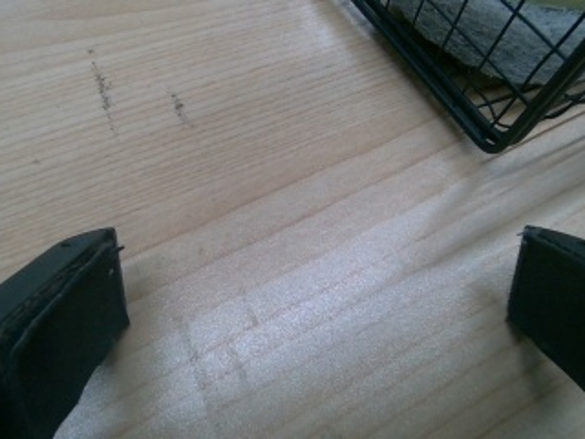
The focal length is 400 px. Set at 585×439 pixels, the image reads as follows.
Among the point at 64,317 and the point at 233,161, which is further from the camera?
the point at 233,161

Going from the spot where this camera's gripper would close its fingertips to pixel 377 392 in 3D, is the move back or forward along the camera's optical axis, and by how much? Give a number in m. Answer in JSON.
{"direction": "back", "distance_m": 0.023}

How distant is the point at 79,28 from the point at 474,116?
139mm

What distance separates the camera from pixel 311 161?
0.118m

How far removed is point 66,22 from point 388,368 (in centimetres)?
15.8

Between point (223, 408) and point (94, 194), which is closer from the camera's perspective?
point (223, 408)

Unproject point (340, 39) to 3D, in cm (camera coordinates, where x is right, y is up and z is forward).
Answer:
(1.7, 6.4, 14.2)

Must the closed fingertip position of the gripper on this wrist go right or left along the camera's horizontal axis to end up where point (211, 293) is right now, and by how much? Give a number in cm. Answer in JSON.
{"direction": "left", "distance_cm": 2.5}

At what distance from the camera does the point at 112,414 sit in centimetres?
8.6

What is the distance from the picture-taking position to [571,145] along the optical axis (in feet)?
0.405

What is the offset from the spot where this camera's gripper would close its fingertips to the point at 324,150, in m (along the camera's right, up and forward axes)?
(0.005, 0.028, 0.006)

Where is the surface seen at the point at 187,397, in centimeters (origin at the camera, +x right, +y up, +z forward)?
(-2.4, -4.0, 8.8)

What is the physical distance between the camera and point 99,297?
0.242 ft

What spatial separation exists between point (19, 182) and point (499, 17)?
0.473 feet

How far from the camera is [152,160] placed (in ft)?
0.383

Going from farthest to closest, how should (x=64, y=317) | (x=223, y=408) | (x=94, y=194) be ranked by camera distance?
(x=94, y=194), (x=223, y=408), (x=64, y=317)

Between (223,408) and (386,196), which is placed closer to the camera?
(223,408)

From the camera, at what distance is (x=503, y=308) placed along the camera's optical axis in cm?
10.0

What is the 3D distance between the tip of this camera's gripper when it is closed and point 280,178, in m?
0.021

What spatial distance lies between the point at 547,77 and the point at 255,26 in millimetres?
95

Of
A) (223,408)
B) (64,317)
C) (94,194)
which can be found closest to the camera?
(64,317)

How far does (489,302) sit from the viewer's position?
10.1cm

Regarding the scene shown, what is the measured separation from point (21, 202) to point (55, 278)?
0.201 ft

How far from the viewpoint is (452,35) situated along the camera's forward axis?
0.400ft

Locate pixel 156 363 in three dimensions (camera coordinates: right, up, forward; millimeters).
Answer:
(-32, -34, 91)

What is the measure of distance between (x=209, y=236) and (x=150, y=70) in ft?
0.218

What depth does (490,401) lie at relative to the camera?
9.1 cm
